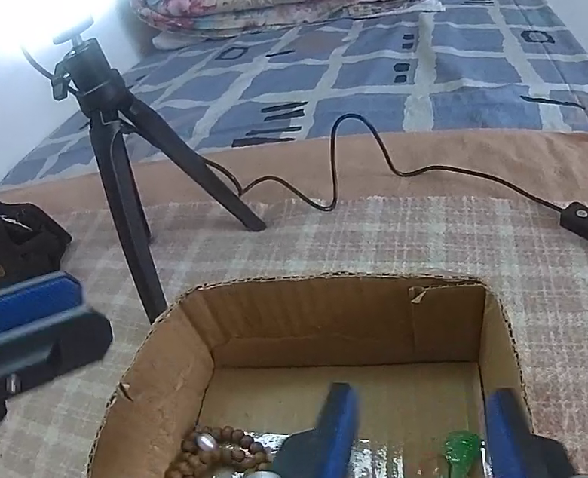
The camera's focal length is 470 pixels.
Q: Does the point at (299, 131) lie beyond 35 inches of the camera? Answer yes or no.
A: No
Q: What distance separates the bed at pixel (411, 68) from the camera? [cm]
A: 63.5 centimeters
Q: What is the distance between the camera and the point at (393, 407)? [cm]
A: 21.9 centimeters
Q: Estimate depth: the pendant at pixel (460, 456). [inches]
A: 7.4 inches
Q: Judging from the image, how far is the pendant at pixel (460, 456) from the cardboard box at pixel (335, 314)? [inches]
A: 3.6 inches
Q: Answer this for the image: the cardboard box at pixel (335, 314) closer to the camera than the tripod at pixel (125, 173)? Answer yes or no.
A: Yes
